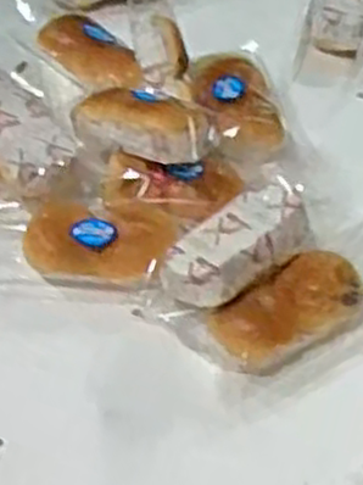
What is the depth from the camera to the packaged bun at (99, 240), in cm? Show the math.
Edges: (23, 235), (176, 241)
Physical size parallel to the image plane ≈ 13.6 cm
Size in pixels = √((176 − 23)² + (241 − 235)²) = 153 px
Focal length ≈ 860 px
Distance from the camera = focal length × physical size ÷ size in pixels = 860 × 13.6 ÷ 153 = 76.4 cm
